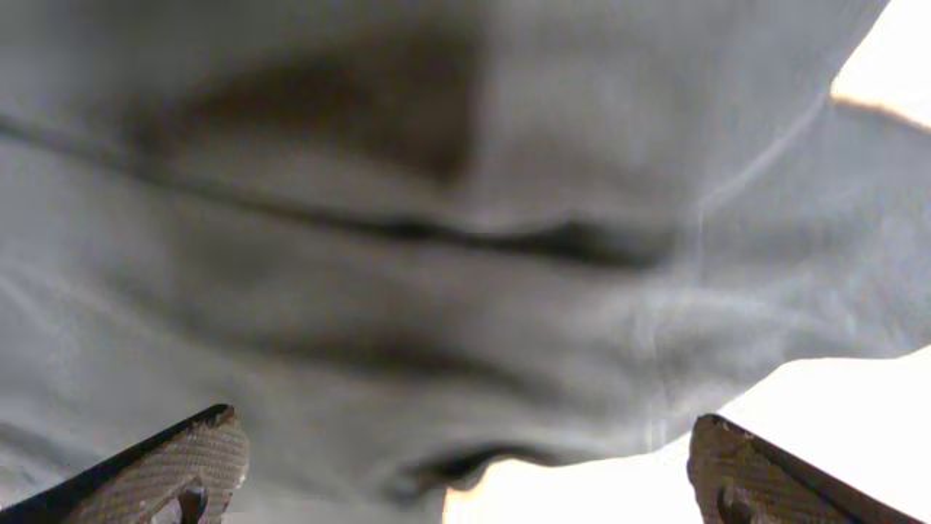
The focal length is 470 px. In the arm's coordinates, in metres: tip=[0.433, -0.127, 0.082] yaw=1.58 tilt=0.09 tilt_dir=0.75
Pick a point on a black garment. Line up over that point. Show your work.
Black garment: pixel (470, 227)
Where the gripper would land: (449, 235)
Gap right in the picture ~ 0.007 m
Gap up in the picture ~ 0.002 m
Picture right, in the arm's axes = (cos(yaw), sin(yaw)) = (cos(1.58), sin(1.58)) = (-0.009, 1.000)
Picture up, in the arm's axes = (-sin(yaw), cos(yaw)) = (-1.000, -0.009)
Move = gap right * picture right + gap up * picture up = 0.007 * (-0.009, 1.000) + 0.002 * (-1.000, -0.009) = (-0.002, 0.007) m
New position = tip + move = (0.433, -0.127) + (-0.002, 0.007) = (0.431, -0.120) m
Distance to move = sqrt((-0.002)**2 + 0.007**2) = 0.007 m
Lined up before moving (within 0.02 m)? 0.007 < 0.02, so yes
